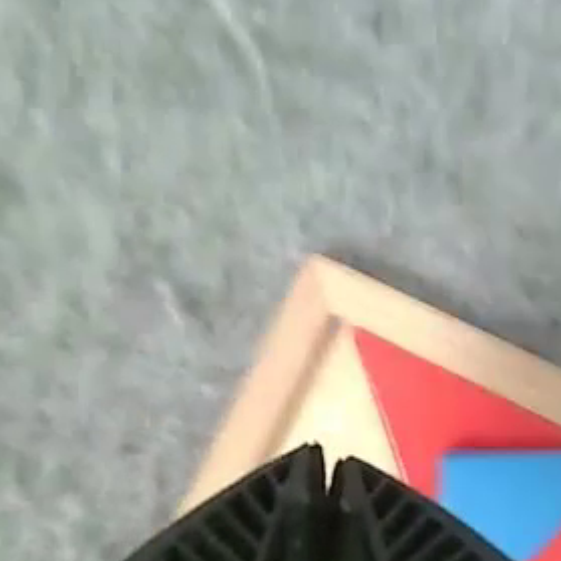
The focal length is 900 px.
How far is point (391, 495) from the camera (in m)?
0.12
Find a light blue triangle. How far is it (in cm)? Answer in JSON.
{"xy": [513, 495], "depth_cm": 17.4}
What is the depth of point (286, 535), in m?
0.12
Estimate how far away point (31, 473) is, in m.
0.19
